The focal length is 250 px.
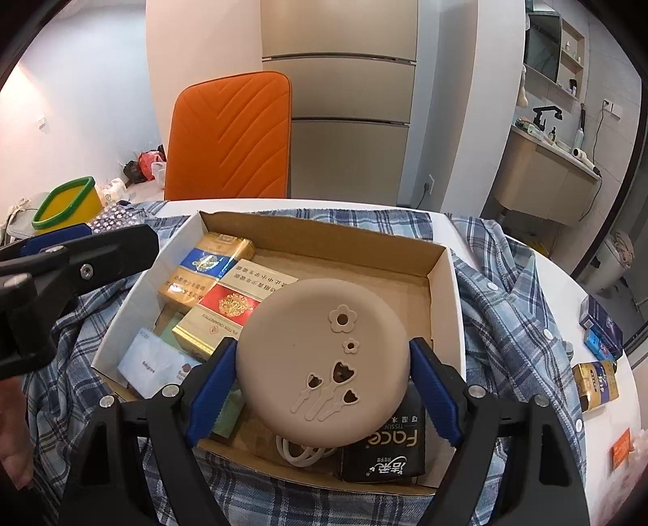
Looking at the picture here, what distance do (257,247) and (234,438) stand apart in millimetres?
172

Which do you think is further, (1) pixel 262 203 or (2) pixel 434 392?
(1) pixel 262 203

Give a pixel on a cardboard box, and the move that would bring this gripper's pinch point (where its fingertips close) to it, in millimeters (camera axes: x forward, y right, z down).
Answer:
(445,291), offset (43, 91, -22)

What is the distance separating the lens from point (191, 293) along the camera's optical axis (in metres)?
0.176

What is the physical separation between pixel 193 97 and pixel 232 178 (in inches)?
9.33

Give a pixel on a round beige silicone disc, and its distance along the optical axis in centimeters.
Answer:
(324,356), 10.3 centimeters

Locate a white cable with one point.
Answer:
[299,450]

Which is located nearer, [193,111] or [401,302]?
[401,302]

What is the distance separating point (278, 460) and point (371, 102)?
2.998 feet

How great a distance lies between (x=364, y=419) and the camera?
8.9 centimetres

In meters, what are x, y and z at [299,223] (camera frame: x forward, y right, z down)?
(0.210, -0.021, -0.043)

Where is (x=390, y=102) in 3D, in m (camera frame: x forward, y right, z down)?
(0.677, 0.226, -0.580)

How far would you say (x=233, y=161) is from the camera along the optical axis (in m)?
0.470

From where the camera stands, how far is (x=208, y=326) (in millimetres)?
147

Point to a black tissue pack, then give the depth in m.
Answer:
(388,449), 0.105 m

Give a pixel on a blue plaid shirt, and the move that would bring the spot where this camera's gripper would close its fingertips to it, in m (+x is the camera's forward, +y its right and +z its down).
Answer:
[506,307], offset (0.037, 0.151, -0.008)

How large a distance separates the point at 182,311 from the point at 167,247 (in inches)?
2.35

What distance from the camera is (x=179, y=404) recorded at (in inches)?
2.47

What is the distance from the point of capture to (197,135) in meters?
0.454

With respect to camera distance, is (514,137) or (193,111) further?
(514,137)

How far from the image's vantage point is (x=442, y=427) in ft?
0.216

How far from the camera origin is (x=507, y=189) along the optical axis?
0.930 m
